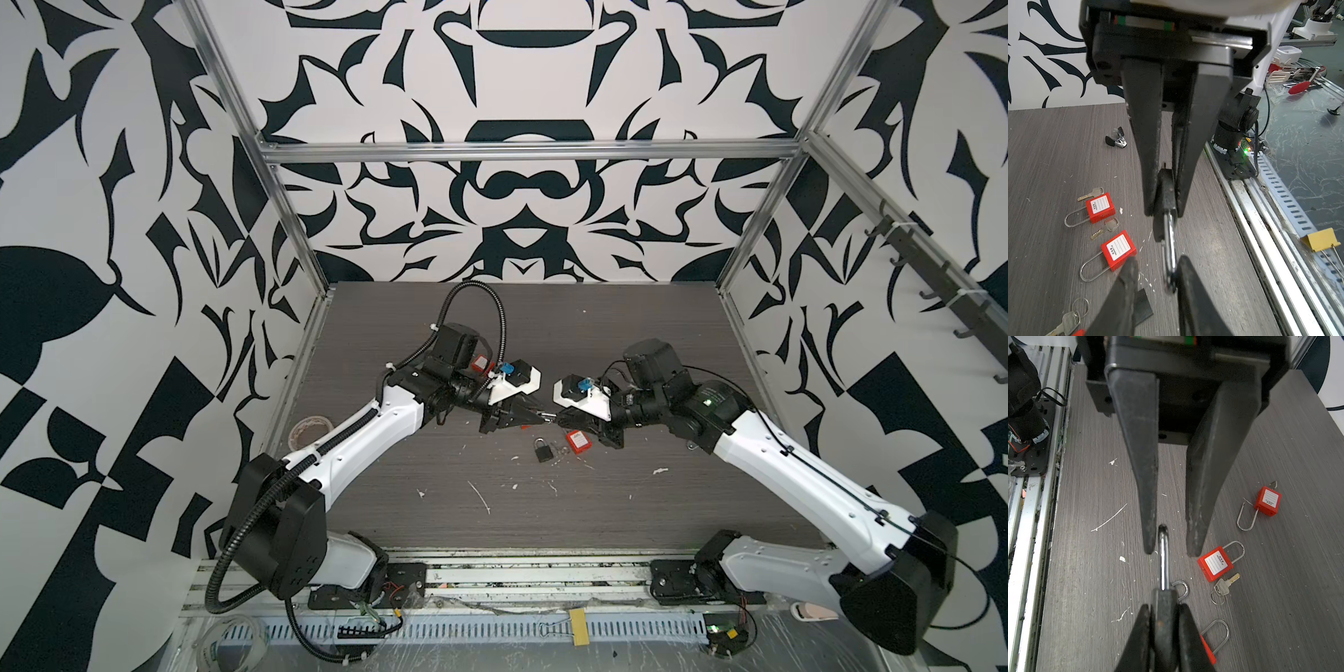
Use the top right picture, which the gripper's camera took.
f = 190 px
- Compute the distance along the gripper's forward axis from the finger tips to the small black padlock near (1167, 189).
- 2.3 centimeters.
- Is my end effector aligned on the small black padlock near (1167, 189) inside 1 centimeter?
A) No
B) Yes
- A
